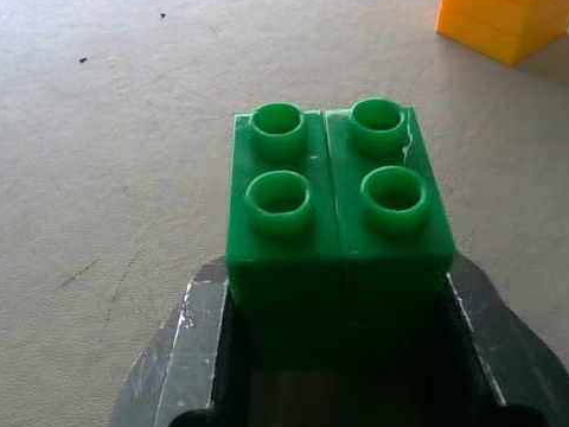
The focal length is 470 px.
Q1. If I'm looking through this camera, how far away is the green cube near (339,227)? [mm]
A1. It's roughly 70 mm from the lens.

Q2. how far apart the green cube near (339,227) and point (406,205)
[mm]
A2. Around 12 mm.

Q3. How far away does point (212,53) sit from the point where this was shot? [mm]
A3. Somewhere near 180 mm.

Q4. How far is point (558,230) from me, looking through this camera? [mm]
A4. Point (558,230) sits about 107 mm away.

Q5. In this image, is point (382,371) over 170 mm away from the camera?
A5. No.

